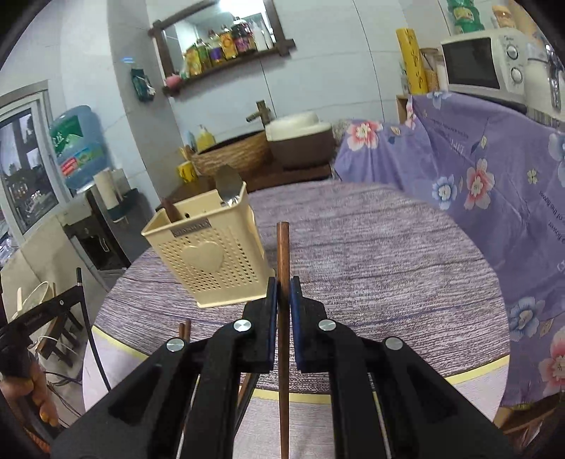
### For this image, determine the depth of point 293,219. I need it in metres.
0.474 metres.

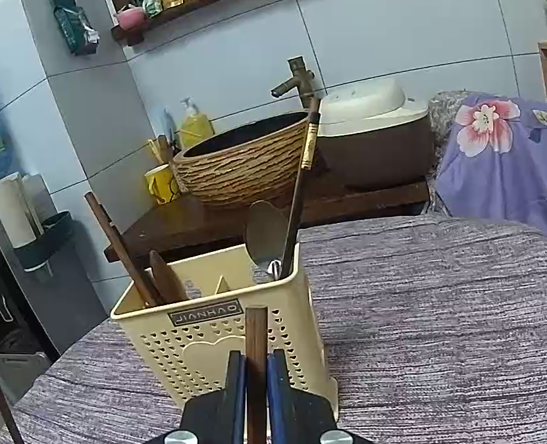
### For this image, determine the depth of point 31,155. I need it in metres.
0.997 metres.

